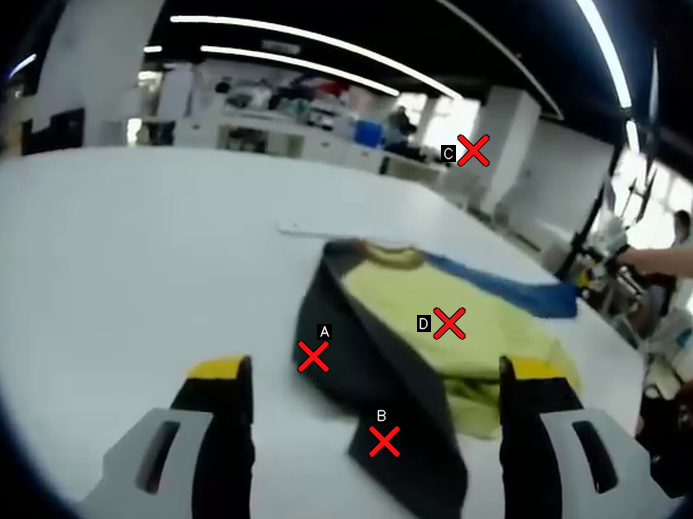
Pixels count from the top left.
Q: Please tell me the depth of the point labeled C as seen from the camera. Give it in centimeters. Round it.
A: about 376 centimetres
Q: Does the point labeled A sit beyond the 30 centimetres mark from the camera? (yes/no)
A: no
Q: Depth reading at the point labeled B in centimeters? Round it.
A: about 16 centimetres
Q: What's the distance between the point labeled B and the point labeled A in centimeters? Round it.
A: about 9 centimetres
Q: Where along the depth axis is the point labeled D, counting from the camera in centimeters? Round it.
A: about 29 centimetres
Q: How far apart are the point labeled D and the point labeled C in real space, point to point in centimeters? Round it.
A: about 446 centimetres
